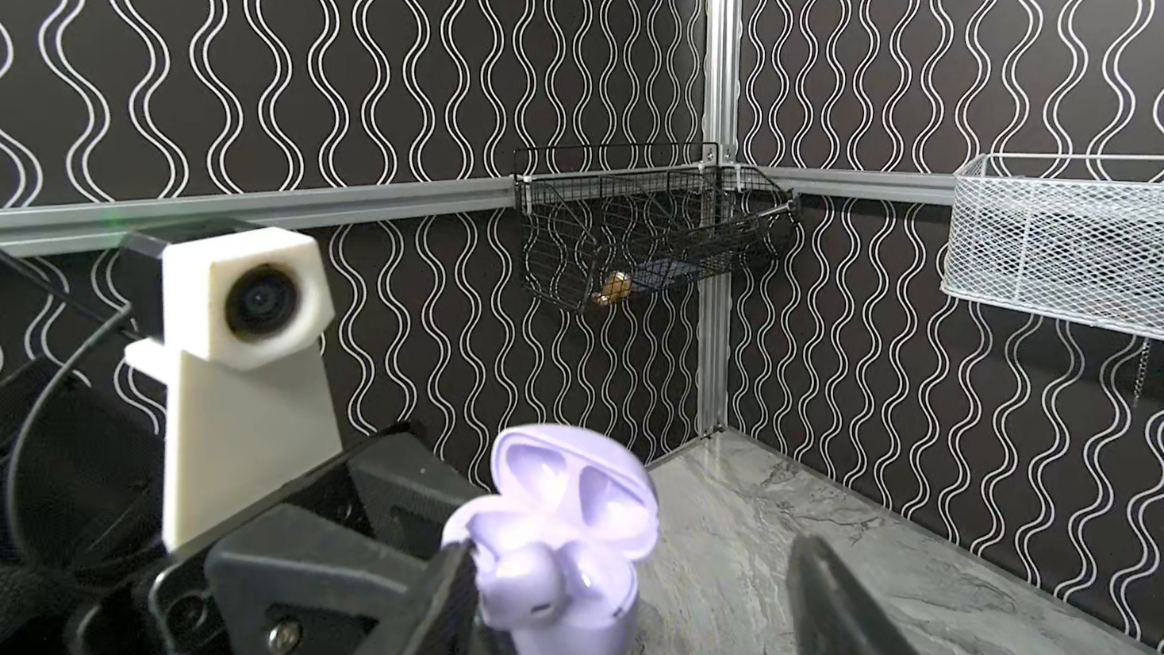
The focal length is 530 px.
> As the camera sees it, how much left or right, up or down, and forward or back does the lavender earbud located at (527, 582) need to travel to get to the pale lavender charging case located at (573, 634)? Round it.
Right by 0.01 m, down by 0.01 m and back by 0.00 m.
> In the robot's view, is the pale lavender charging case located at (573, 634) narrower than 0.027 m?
Nope.
